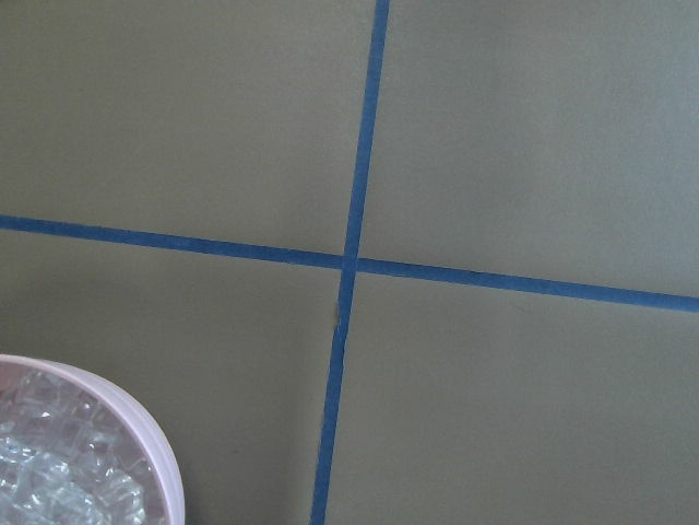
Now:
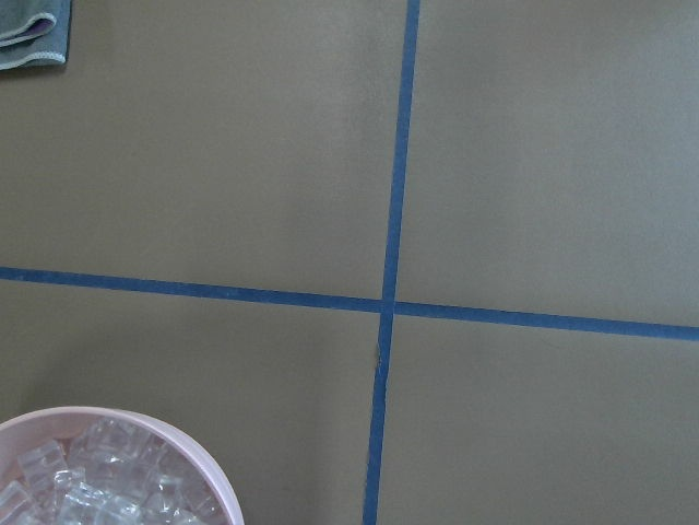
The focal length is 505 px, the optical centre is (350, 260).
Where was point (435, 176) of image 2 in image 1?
[406, 124]
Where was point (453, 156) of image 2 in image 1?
[427, 103]
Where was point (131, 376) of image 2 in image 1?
[72, 329]
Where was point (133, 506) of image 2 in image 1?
[63, 464]
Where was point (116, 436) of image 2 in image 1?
[44, 390]
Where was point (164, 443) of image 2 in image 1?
[97, 399]
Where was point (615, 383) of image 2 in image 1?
[587, 351]
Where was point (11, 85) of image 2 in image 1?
out of view
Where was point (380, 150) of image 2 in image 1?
[348, 93]
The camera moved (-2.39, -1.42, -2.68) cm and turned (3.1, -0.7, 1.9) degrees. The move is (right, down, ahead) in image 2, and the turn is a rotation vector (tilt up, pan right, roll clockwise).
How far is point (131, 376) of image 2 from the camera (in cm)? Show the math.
Same point in image 1: (72, 329)
Lens distortion: small
With the camera's turn undone = (72, 329) rotated by (-3.1, 0.7, -1.9) degrees = (80, 366)
Disparity in x = 80 - 131 = -51 px
Pixels from centre = 80 - 350 = -270 px
Depth = (focal length * move right - pixels from centre * move ahead) / disparity = (505 * (-2.39) - (-270) * (-2.68)) / (-51) = (-1206.95 - 723.6) / (-51) = -1930.55 / (-51) = 37.9 cm
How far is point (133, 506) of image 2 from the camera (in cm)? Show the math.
Same point in image 1: (63, 464)
Lens distortion: small
With the camera's turn undone = (63, 464) rotated by (-3.1, 0.7, -1.9) degrees = (72, 505)
Disparity in x = 72 - 133 = -61 px
Pixels from centre = 72 - 350 = -278 px
Depth = (focal length * move right - pixels from centre * move ahead) / disparity = (505 * (-2.39) - (-278) * (-2.68)) / (-61) = (-1206.95 - 745.04) / (-61) = -1951.99 / (-61) = 32.0 cm
